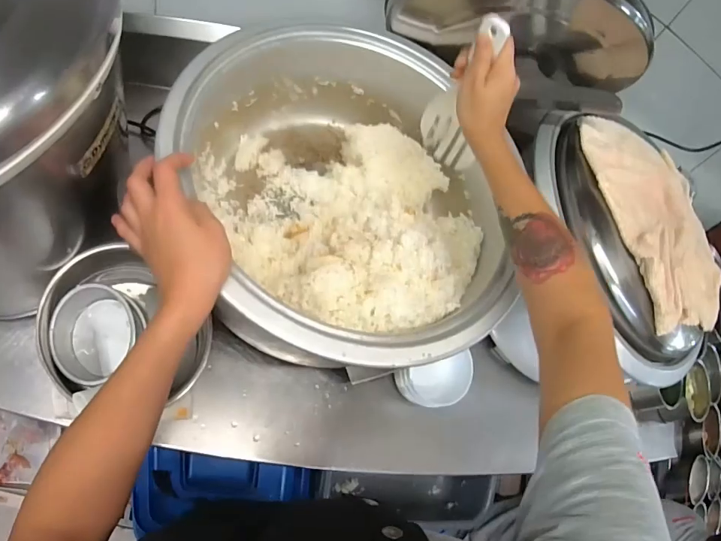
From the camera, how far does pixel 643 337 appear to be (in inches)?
20.73

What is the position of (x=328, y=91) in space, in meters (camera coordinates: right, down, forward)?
(-0.038, -0.260, 0.638)

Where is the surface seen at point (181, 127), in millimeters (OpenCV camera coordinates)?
(-174, -145, 421)

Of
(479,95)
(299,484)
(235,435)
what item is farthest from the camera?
(299,484)

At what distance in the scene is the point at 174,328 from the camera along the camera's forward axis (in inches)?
12.83

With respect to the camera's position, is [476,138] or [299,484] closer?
[476,138]

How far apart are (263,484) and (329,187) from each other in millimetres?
590

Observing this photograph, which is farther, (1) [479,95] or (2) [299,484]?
(2) [299,484]

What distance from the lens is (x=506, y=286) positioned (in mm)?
500

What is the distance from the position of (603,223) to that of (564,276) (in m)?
0.216

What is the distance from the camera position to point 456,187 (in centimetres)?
63.9

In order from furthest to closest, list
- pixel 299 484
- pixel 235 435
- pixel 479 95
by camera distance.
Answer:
pixel 299 484 > pixel 235 435 > pixel 479 95

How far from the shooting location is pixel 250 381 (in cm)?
60.3

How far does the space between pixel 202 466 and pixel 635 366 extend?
755 mm

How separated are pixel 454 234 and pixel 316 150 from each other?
22.9cm

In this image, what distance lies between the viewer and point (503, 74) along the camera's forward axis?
0.441m

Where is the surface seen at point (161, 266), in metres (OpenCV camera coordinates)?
(-0.157, -0.004, 0.344)

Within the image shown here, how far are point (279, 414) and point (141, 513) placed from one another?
1.219 feet

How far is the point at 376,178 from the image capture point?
624 mm

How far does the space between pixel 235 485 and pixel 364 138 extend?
666 mm

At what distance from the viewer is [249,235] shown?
54.0 cm

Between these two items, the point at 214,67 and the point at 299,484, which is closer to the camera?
the point at 214,67

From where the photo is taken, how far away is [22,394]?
46.9cm
